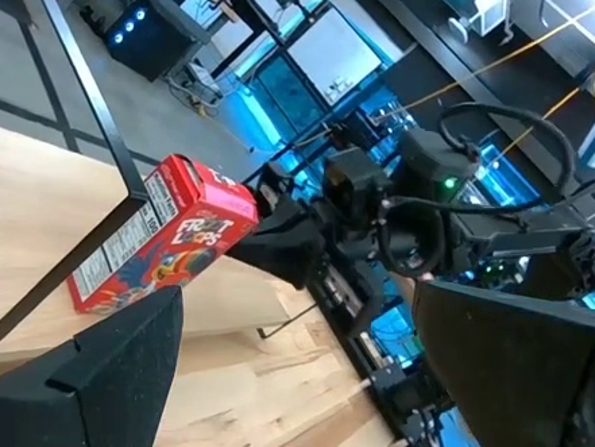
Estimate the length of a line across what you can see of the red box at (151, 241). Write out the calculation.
Physical size: about 12.8 cm
Edges: (74, 306), (227, 178)
Apparent size = sqrt((227 - 74)^2 + (306 - 178)^2) = 199 px
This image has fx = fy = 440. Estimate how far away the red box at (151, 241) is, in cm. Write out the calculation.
Depth = focal length * physical size / apparent size = 440 * 12.8 / 199 = 28.3 cm
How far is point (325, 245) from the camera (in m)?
0.374
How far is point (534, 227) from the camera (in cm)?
45.0
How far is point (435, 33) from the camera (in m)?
2.033
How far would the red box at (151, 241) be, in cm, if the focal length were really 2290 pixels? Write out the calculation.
Depth = focal length * physical size / apparent size = 2290 * 12.8 / 199 = 147.3 cm
